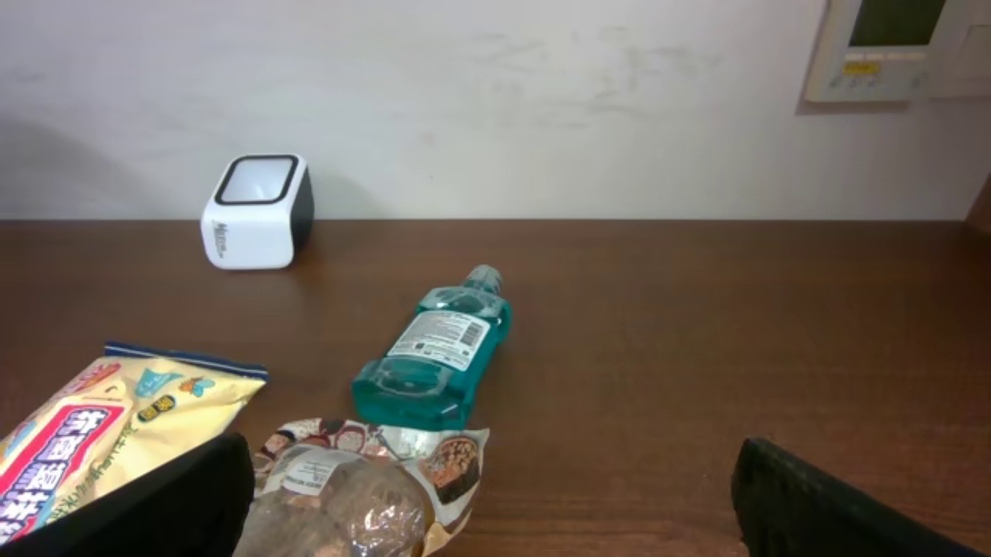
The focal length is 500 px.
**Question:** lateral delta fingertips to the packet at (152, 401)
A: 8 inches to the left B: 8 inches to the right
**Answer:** A: 8 inches to the left

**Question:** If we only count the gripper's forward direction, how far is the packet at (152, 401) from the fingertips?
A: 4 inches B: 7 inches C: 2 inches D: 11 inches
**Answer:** B: 7 inches

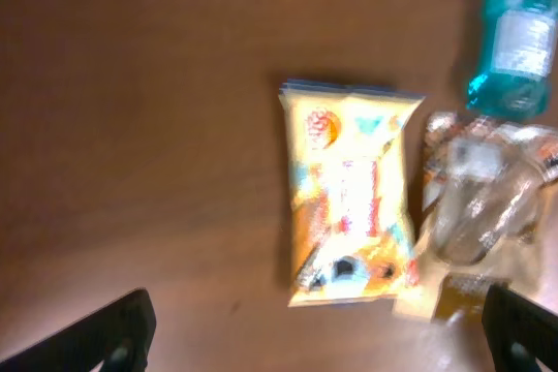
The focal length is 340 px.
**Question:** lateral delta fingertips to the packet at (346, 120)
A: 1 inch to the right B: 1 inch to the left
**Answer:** A: 1 inch to the right

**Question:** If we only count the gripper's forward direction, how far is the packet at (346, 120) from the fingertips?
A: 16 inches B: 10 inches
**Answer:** B: 10 inches

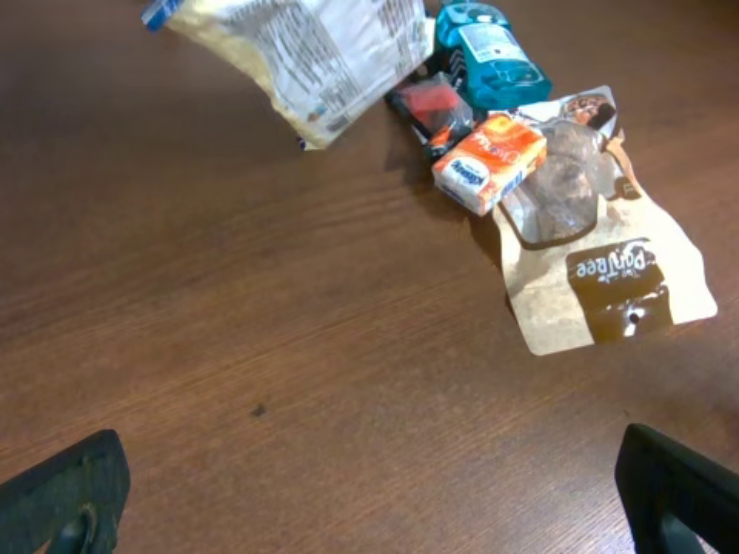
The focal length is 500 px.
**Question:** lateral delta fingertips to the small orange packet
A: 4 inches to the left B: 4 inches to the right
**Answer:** B: 4 inches to the right

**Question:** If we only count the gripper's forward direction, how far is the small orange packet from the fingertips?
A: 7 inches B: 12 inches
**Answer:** B: 12 inches

